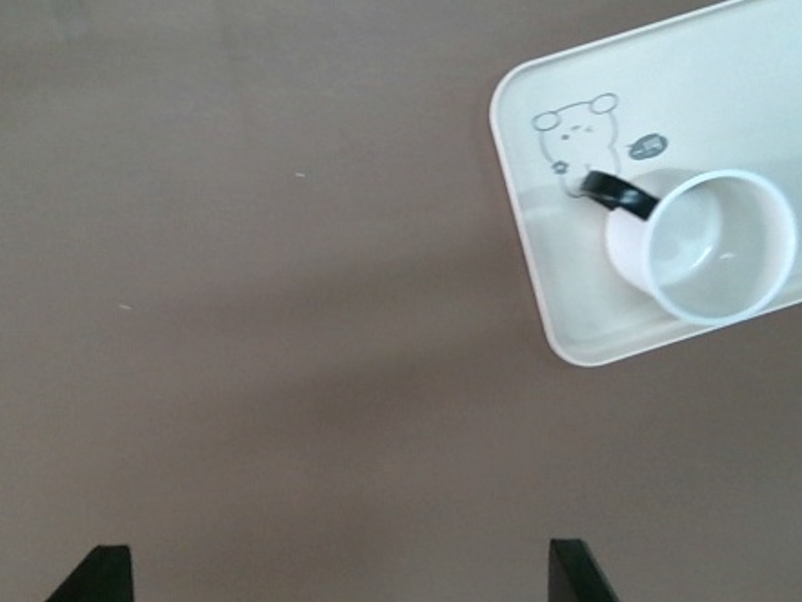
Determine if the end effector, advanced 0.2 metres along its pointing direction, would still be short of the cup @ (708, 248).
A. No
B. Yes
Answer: B
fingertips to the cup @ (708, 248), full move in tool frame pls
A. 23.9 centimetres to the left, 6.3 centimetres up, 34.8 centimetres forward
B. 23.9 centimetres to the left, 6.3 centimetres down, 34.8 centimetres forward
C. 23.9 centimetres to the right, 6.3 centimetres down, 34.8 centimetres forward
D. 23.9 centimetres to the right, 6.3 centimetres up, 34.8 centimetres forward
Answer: D
